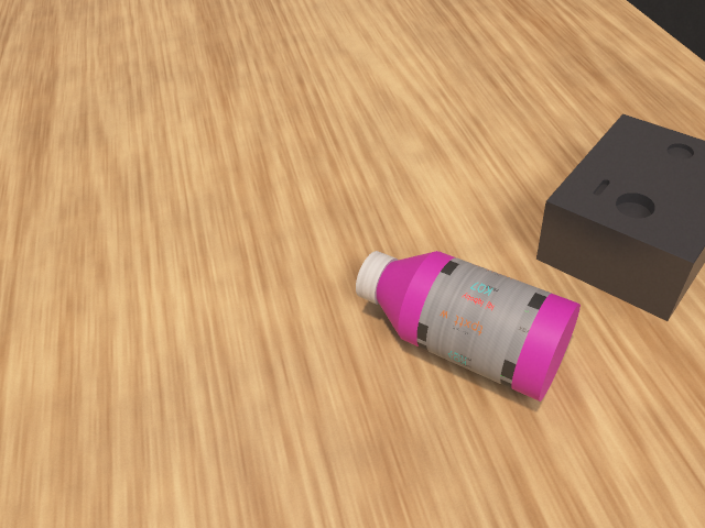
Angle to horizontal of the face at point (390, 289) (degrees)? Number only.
53
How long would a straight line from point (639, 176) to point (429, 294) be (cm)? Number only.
15
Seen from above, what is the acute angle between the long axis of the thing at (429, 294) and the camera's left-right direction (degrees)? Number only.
32
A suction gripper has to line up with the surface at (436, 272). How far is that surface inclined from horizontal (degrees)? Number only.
1
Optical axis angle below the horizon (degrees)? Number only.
48
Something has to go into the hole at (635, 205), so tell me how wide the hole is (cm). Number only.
2
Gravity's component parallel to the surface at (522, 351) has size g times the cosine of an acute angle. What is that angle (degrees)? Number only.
42
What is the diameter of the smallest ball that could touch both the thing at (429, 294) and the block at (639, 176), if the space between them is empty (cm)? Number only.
5
